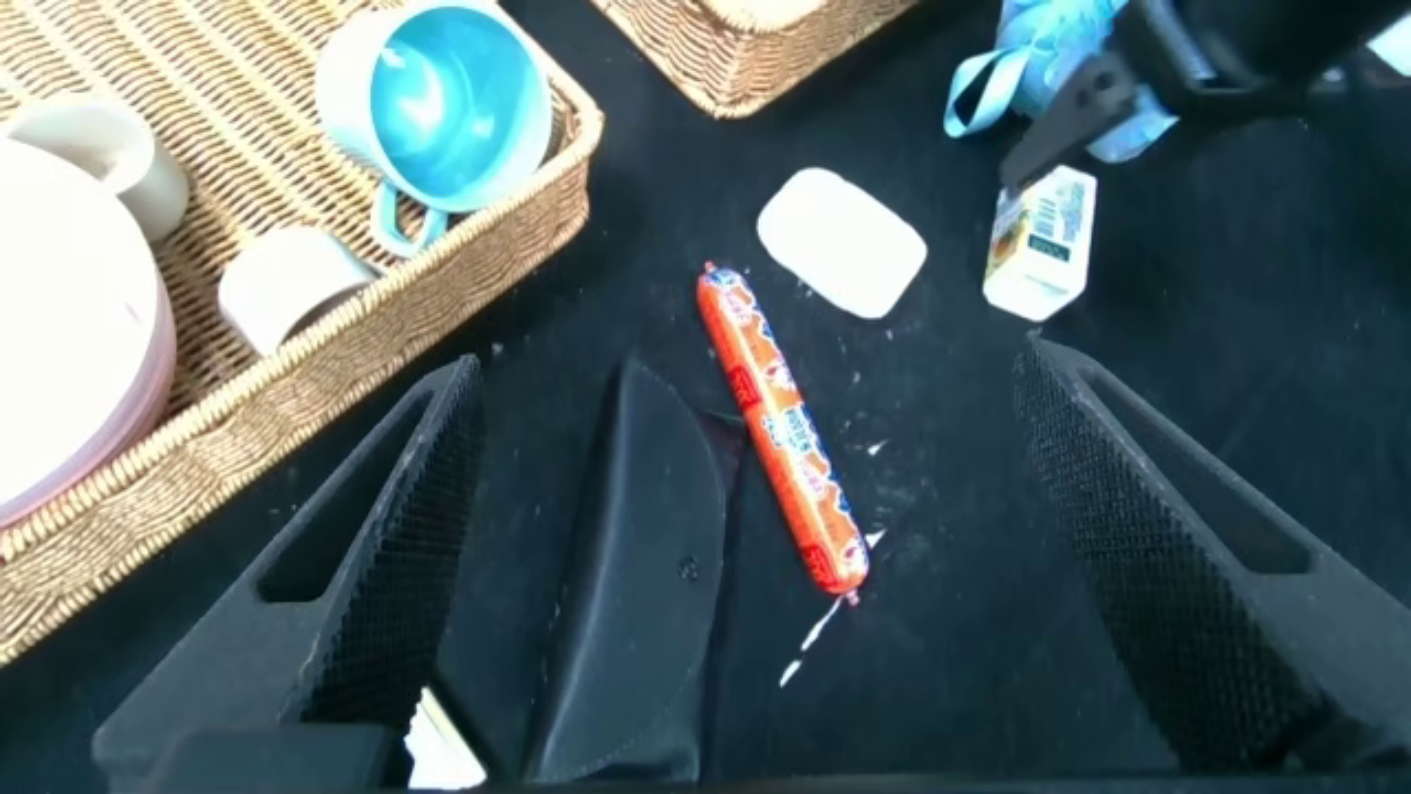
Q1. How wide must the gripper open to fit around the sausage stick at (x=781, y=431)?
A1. 2.7 cm.

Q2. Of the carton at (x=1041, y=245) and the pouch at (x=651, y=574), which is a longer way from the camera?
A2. The carton.

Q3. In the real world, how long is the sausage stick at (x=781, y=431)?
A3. 16.9 cm.

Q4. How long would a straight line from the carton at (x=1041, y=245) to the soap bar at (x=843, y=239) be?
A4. 10.3 cm.

